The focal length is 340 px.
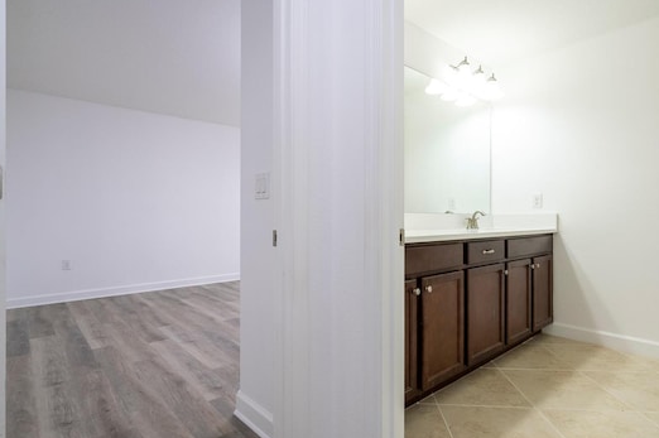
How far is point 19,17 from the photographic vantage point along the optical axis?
2269 millimetres

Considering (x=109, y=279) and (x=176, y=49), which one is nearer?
(x=176, y=49)

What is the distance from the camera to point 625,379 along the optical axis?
79.5 inches

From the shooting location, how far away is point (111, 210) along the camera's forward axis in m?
4.17

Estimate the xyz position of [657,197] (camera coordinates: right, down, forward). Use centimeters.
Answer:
(218, -15, 231)

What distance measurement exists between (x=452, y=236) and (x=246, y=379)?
3.92 feet

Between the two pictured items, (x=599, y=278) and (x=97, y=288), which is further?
(x=97, y=288)

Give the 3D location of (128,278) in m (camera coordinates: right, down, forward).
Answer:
(-2.56, 0.75, 4.28)

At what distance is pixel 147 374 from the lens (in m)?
2.02

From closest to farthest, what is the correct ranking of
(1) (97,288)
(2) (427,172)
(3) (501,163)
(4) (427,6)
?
(4) (427,6), (2) (427,172), (3) (501,163), (1) (97,288)

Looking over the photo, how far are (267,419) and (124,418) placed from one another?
710 millimetres

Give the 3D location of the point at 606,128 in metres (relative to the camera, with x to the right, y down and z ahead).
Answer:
(2.00, -0.66, 2.49)

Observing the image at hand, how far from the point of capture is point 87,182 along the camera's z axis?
4004mm

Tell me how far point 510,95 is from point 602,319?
190cm

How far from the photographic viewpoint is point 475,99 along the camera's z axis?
2899 millimetres

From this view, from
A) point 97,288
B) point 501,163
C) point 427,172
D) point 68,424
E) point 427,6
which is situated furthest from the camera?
point 97,288

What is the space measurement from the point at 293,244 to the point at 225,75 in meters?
2.84

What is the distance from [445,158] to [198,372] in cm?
230

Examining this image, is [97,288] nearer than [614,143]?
No

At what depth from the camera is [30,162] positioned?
3624 millimetres

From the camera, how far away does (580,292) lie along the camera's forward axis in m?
2.62

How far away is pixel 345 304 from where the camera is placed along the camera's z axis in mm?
1081

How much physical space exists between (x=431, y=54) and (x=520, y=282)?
1.72m
